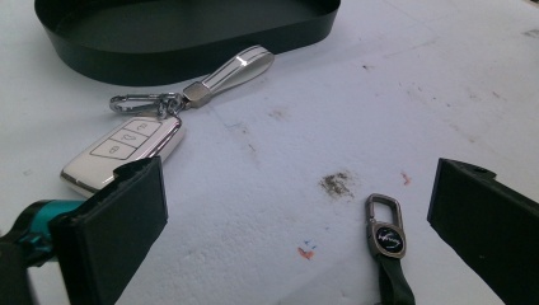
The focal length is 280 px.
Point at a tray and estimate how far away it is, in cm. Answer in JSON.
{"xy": [141, 42], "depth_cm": 24.8}
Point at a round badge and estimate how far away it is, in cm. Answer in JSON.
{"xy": [389, 240], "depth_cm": 16.0}
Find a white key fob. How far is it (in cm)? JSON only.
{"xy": [146, 136], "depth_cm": 16.6}
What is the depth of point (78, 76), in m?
0.213
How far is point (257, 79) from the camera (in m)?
0.246
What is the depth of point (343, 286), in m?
0.147
